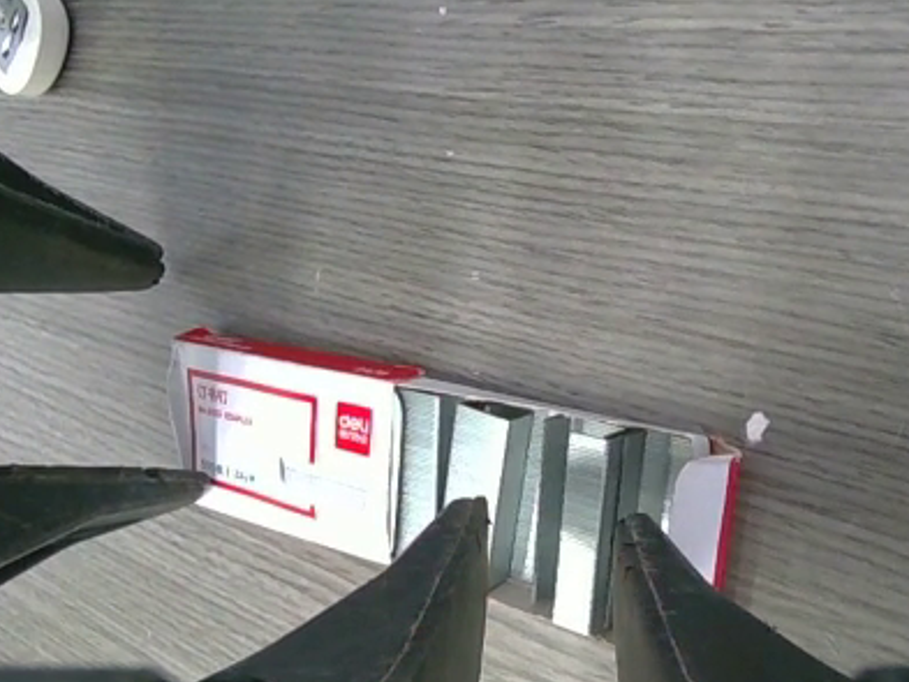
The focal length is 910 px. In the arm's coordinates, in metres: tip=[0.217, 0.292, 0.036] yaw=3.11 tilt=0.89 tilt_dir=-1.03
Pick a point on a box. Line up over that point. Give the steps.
Box: at (331, 449)
Where the gripper would land: (581, 514)
Gap right in the picture ≈ -0.058 m
Gap up in the picture ≈ 0.005 m
Picture right, in the arm's axes = (cos(yaw), sin(yaw)) = (cos(3.11), sin(3.11)) = (-1.000, 0.032)
Picture up, in the arm's axes = (-sin(yaw), cos(yaw)) = (-0.032, -1.000)
Move = gap right * picture right + gap up * picture up = -0.058 * (-1.000, 0.032) + 0.005 * (-0.032, -1.000) = (0.058, -0.007) m
Goal = tip + move = (0.217, 0.292) + (0.058, -0.007) = (0.275, 0.285) m
Distance to move = sqrt(0.058^2 + (-0.007)^2) = 0.058 m
Lined up already (within 0.02 m)? 0.058 >= 0.02, so no
